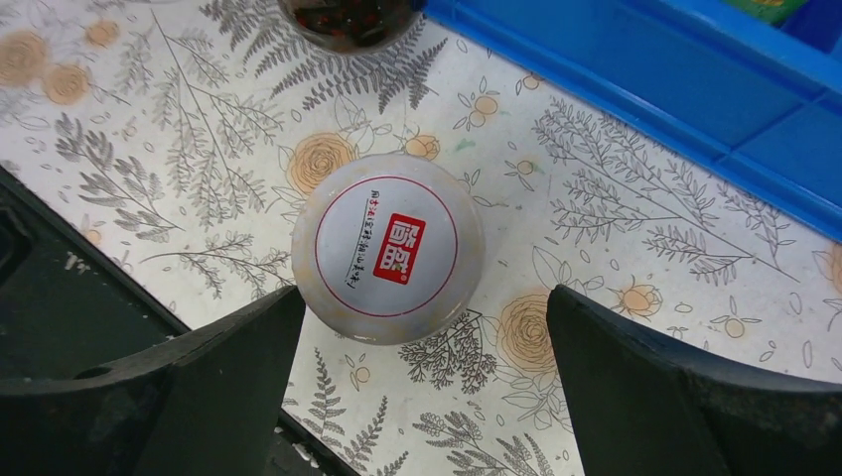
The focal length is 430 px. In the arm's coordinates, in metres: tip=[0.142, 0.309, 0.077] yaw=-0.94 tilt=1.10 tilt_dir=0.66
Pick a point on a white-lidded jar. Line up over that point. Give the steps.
White-lidded jar: pixel (387, 235)
Going straight down, the gripper lands at: (422, 295)
Offset right in the image ≈ -0.009 m
Offset up in the image ≈ 0.016 m
Image right, in the arm's axes = (cos(yaw), sin(yaw)) = (cos(-0.94), sin(-0.94)) = (0.590, -0.808)
Image up, in the arm's axes = (-sin(yaw), cos(yaw)) = (0.808, 0.590)
Move = offset right × image right + offset up × image up = -0.009 × (0.590, -0.808) + 0.016 × (0.808, 0.590) = (0.008, 0.017) m
New position = tip + move = (0.142, 0.309) + (0.008, 0.017) = (0.150, 0.326) m
Length of the move = √(0.008² + 0.017²) = 0.019 m
Lined up before the move (within 0.02 m)? 0.019 < 0.02, so yes
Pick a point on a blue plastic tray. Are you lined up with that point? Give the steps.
Blue plastic tray: pixel (723, 83)
Going straight down, the gripper lands at: (422, 295)
Offset right in the image ≈ 0.125 m
Offset up in the image ≈ 0.090 m
Image right, in the arm's axes = (cos(yaw), sin(yaw)) = (cos(-0.94), sin(-0.94)) = (0.590, -0.808)
Image up, in the arm's axes = (-sin(yaw), cos(yaw)) = (0.808, 0.590)
Move = offset right × image right + offset up × image up = 0.125 × (0.590, -0.808) + 0.090 × (0.808, 0.590) = (0.146, -0.048) m
New position = tip + move = (0.142, 0.309) + (0.146, -0.048) = (0.288, 0.261) m
Length of the move = √(0.146² + (-0.048)²) = 0.154 m
Lined up (within 0.02 m)? 0.154 ≥ 0.02, so no
